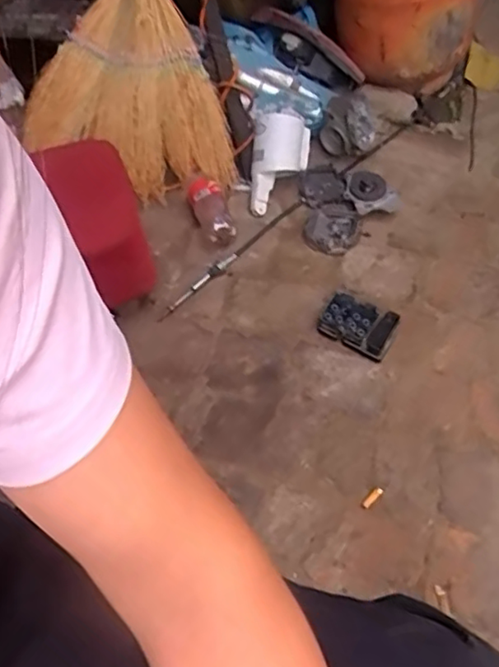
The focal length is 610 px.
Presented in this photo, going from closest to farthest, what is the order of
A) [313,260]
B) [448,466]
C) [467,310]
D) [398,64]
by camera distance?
[448,466] < [467,310] < [313,260] < [398,64]

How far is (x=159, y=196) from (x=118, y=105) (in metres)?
0.20

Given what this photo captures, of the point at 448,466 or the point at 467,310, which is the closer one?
the point at 448,466

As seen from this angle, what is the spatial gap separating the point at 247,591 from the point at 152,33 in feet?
3.55

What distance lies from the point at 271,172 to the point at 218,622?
0.98m

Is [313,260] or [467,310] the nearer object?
[467,310]

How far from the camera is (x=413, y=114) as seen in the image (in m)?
1.34

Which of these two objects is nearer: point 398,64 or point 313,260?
point 313,260

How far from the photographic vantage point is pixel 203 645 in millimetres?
301

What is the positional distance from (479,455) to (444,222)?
1.517ft

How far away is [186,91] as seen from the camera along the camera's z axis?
1182 millimetres

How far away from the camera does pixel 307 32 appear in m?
1.24

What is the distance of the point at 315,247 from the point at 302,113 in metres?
0.32

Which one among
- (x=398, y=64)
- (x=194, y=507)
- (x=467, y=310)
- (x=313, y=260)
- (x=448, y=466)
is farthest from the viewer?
(x=398, y=64)

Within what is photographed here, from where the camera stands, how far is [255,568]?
32.4 cm

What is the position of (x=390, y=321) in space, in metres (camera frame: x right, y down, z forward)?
(0.239, -0.020, 1.017)

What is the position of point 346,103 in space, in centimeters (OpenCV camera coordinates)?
(19.9, -47.2, 120.6)

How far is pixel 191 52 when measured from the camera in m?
1.15

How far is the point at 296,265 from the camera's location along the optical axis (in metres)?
1.17

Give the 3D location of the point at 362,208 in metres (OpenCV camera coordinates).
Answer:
(0.221, -0.245, 1.161)

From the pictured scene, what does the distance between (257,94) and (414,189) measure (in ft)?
1.24

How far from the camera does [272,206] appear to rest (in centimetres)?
118.8

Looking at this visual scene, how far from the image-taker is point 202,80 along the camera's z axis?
1171mm
